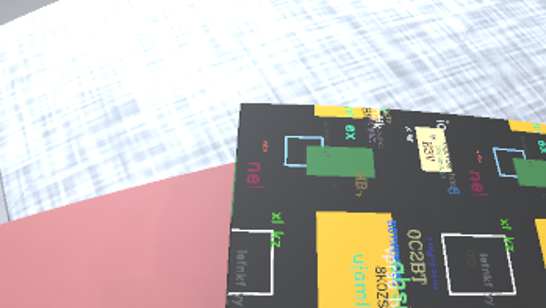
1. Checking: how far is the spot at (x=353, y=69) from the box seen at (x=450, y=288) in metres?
0.157 m
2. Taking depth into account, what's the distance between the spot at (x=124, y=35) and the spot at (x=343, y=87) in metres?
0.148 m
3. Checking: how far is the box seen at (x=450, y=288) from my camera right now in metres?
0.182 m
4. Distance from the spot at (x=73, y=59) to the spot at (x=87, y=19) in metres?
0.042 m
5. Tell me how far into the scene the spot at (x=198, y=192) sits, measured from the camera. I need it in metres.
0.244 m
